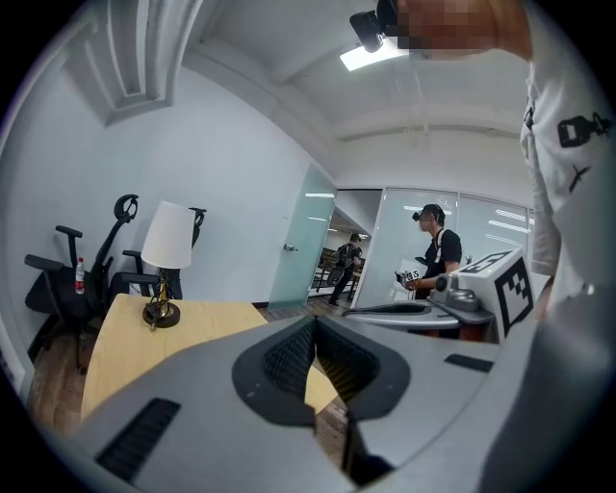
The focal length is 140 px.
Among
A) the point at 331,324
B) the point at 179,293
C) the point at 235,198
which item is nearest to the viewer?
the point at 331,324

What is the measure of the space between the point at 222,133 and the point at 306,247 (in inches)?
77.11

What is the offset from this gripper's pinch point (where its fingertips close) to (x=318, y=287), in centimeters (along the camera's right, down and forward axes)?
(18.2, 97.0, 329.9)

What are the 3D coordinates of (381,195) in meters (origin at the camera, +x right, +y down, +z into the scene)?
(1.147, -0.790, 2.133)

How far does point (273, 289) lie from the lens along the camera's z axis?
6.807 ft

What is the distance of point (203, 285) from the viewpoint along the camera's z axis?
4.471 feet

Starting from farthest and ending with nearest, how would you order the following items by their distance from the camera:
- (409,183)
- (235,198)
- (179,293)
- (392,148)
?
(392,148) → (409,183) → (235,198) → (179,293)

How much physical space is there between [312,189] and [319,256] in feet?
3.97

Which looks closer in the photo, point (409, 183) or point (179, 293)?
point (179, 293)

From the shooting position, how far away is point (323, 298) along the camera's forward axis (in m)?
3.29

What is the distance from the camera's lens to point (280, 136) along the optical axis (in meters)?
1.68

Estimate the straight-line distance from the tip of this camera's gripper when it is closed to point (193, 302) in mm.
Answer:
682

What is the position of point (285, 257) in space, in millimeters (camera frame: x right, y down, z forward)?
(-370, 188, 2139)

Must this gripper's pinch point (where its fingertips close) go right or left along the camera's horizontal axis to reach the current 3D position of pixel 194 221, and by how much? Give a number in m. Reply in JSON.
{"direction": "left", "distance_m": 0.980}

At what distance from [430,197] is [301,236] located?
78.95 inches

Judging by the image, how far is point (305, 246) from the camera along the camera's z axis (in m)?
2.40

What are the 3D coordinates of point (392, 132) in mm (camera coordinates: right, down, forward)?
(1496, -2060, 2049)

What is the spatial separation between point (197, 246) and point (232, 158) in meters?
1.00

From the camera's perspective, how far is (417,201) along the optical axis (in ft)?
5.76

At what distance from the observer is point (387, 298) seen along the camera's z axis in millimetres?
1778

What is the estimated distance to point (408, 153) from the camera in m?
1.90

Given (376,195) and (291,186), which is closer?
(291,186)

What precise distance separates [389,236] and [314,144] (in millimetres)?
1964

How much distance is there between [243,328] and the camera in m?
0.49

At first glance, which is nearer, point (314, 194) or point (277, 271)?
point (277, 271)

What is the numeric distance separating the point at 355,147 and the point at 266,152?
1973mm

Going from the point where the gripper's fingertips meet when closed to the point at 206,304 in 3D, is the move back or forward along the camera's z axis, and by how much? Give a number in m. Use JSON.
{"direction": "forward", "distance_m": 0.430}
